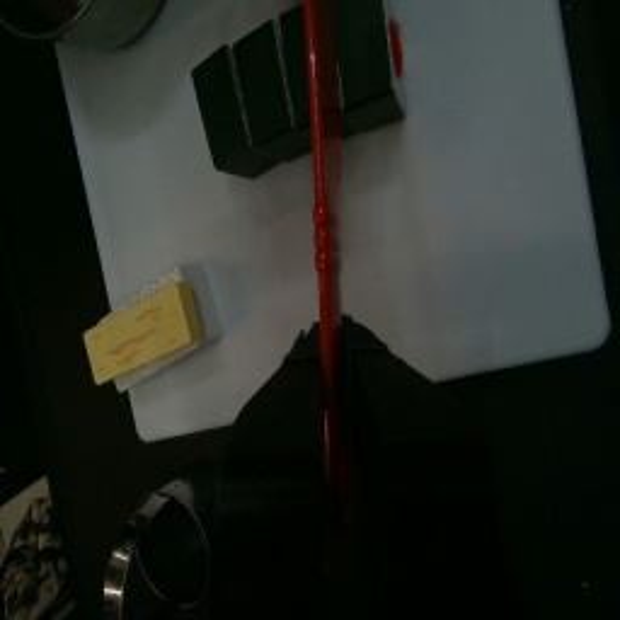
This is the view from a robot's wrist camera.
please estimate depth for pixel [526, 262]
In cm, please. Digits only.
16.6
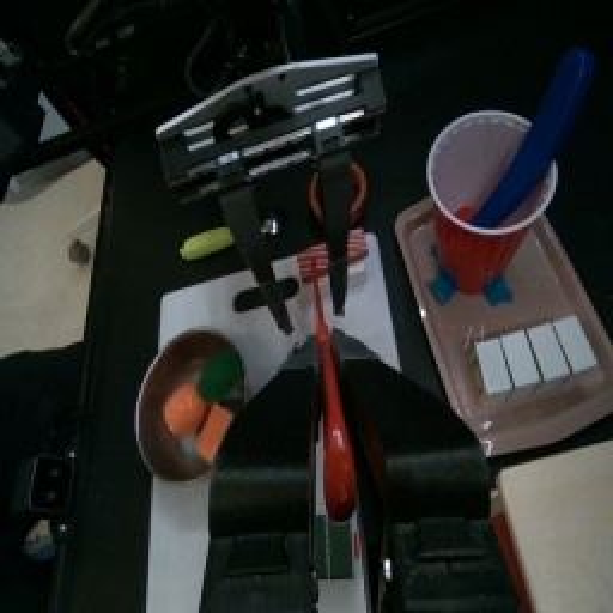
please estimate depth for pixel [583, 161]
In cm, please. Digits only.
44.0
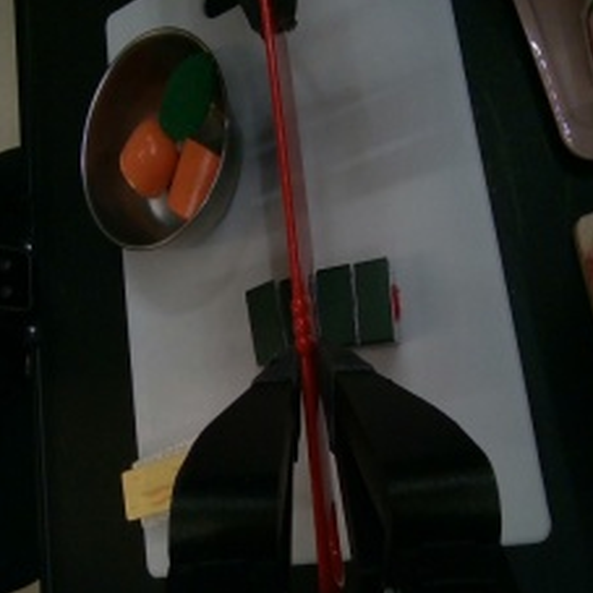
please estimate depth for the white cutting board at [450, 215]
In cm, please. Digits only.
27.0
